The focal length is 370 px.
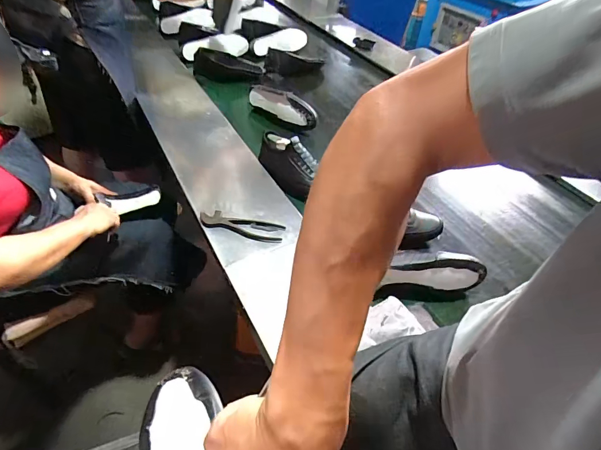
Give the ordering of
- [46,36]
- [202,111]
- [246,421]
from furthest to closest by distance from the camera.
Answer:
[202,111], [46,36], [246,421]

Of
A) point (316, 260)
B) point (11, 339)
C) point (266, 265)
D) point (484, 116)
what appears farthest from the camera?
point (11, 339)

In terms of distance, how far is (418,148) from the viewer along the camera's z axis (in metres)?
0.244

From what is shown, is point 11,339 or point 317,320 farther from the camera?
point 11,339

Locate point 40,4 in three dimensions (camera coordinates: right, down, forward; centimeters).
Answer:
(-74.7, -63.4, 106.9)

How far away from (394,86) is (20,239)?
752mm

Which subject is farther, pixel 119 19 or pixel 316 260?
pixel 119 19

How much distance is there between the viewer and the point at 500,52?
0.706ft

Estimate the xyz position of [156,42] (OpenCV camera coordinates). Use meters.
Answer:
(-0.578, -0.732, 1.491)

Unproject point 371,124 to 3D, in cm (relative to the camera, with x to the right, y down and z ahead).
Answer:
(4.9, -7.0, 25.8)

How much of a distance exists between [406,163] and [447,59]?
0.071 meters

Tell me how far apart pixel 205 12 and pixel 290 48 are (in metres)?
0.425

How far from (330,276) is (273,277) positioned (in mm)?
515

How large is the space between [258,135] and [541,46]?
3.506 ft

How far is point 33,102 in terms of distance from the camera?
1.321 meters

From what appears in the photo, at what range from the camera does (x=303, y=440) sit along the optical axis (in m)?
0.256

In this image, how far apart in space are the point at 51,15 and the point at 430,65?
48.57 inches

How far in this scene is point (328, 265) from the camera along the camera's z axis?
0.832 ft

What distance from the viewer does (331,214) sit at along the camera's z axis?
0.830 feet

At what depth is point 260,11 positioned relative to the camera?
71.45 inches

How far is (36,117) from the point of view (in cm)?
133.9

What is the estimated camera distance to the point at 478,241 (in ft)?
3.016

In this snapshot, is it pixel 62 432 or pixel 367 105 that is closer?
pixel 367 105
